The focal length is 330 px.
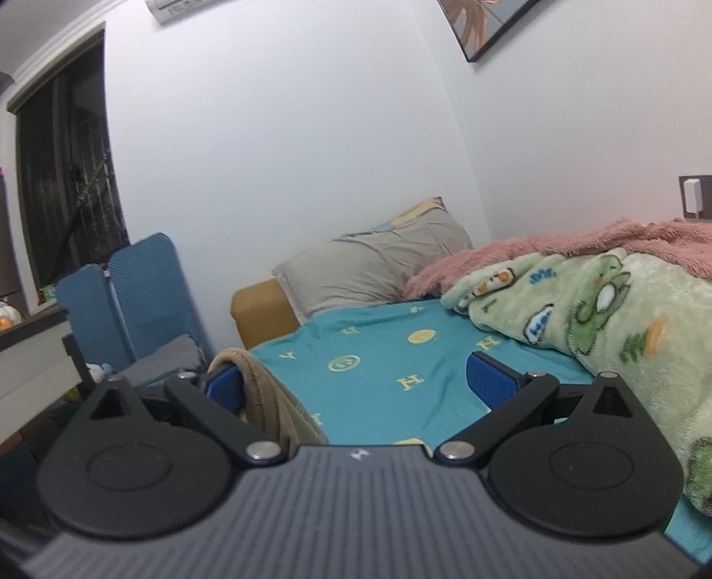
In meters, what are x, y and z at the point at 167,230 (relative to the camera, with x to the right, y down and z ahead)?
(-0.821, -0.195, 1.215)

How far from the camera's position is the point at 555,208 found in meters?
0.876

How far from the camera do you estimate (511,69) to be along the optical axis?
0.799 m

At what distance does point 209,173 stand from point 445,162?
0.967 meters

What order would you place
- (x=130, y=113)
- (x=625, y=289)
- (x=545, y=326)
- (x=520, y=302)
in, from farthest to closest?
(x=130, y=113) → (x=520, y=302) → (x=545, y=326) → (x=625, y=289)

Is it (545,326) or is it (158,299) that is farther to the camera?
(158,299)

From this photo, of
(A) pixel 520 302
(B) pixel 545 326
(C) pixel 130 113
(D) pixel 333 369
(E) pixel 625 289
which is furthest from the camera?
(C) pixel 130 113

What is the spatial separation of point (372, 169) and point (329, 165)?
0.548ft

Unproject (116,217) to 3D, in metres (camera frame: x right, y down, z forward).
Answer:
(-1.151, -0.278, 1.225)

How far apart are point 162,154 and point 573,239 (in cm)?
149.0

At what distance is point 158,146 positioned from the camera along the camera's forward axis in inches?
45.38

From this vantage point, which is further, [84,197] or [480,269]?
[84,197]

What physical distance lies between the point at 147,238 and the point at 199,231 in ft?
0.816

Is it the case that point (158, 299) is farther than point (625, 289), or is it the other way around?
point (158, 299)

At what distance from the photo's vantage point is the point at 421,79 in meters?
1.225

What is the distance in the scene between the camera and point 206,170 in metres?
1.195

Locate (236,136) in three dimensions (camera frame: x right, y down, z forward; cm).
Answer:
(-50.8, -56.7, 118.8)

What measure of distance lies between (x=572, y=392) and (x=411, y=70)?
1470 millimetres

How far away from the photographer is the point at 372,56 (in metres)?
1.190

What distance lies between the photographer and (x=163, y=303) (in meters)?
1.206

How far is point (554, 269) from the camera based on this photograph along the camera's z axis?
23.87 inches

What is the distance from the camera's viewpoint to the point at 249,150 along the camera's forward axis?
1.203 m

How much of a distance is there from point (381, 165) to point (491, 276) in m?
0.734
